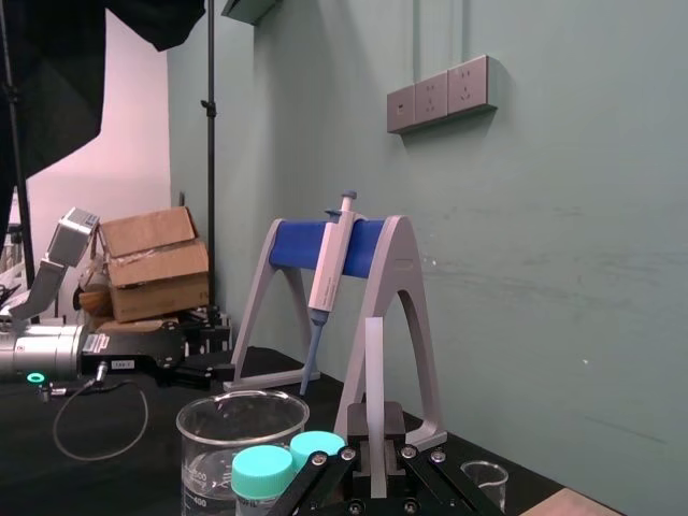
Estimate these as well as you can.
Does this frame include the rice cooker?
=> no
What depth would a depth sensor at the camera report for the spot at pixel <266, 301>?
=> Roughly 157.7 centimetres from the viewpoint.
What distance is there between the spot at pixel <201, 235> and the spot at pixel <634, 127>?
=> Straight line: 189.4 centimetres.
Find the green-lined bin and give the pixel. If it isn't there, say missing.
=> missing
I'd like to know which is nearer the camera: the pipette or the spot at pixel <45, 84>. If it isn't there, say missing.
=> It looks like the pipette is nearer.
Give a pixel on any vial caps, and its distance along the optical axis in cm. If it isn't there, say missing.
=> <263, 467>, 22.7 centimetres
